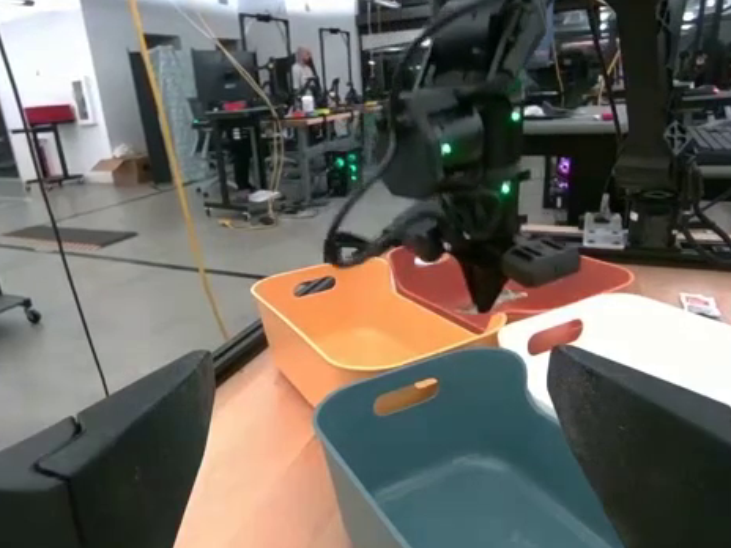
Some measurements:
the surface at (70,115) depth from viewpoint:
4609 millimetres
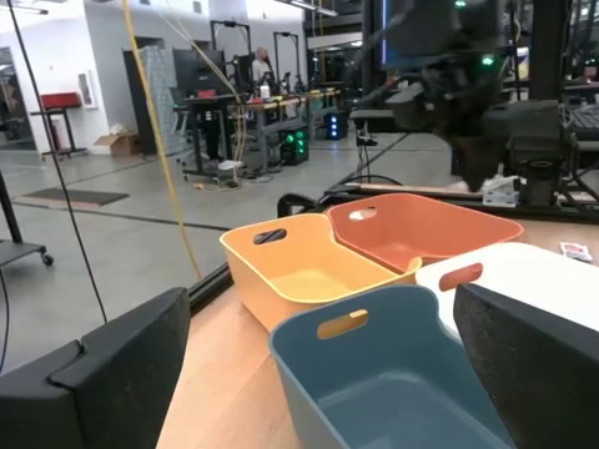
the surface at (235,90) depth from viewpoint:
3684 millimetres
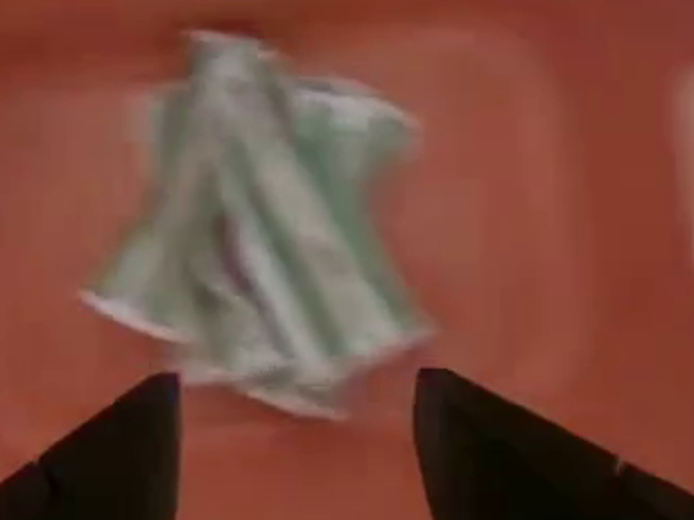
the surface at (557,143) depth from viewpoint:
227 millimetres
